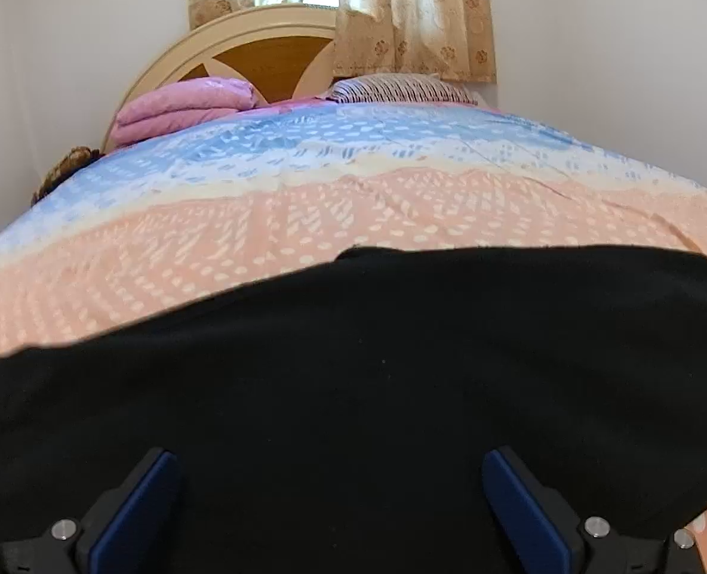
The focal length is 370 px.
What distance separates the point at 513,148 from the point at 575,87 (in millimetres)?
1691

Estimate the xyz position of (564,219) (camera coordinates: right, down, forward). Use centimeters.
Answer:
(17.9, -6.4, 27.2)

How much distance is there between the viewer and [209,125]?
1.081 metres

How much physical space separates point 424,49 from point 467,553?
6.457ft

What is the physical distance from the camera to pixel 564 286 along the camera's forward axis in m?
0.159

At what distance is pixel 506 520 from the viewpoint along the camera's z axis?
0.077 metres

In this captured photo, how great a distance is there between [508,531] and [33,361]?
0.225m

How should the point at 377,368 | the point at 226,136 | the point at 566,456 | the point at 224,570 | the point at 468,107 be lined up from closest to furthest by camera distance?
the point at 224,570, the point at 566,456, the point at 377,368, the point at 226,136, the point at 468,107

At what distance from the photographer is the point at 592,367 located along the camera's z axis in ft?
0.403

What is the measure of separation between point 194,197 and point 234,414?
0.347 meters

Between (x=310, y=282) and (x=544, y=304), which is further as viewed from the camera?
(x=310, y=282)

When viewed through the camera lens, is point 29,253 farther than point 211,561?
Yes

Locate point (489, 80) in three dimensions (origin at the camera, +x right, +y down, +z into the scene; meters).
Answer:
(0.750, -1.154, 1.679)

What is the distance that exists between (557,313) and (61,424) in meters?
0.226

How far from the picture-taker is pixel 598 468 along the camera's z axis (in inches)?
3.53

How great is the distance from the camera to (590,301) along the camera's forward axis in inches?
5.90

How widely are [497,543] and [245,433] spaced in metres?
0.087

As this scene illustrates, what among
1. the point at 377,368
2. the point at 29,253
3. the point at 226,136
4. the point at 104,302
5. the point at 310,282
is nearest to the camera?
the point at 377,368

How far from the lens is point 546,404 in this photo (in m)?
0.113

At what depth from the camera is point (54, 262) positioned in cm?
30.5

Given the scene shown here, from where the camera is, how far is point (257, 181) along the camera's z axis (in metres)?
0.425

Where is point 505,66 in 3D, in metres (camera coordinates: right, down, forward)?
(0.856, -1.269, 1.657)
